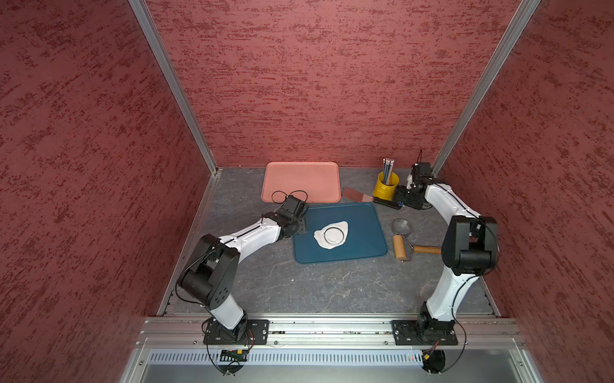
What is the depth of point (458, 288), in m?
0.571
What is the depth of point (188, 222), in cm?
103.9
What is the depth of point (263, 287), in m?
0.849
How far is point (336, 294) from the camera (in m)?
0.835
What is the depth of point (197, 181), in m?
1.117
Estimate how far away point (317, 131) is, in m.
1.093
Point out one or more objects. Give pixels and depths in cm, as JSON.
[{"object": "aluminium front rail", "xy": [308, 334], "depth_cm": 76.6}]
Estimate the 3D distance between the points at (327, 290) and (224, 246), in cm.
49.3
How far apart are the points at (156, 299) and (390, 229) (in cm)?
94.0
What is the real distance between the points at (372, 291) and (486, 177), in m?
0.635
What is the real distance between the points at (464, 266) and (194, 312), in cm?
83.8
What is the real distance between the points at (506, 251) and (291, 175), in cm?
92.3
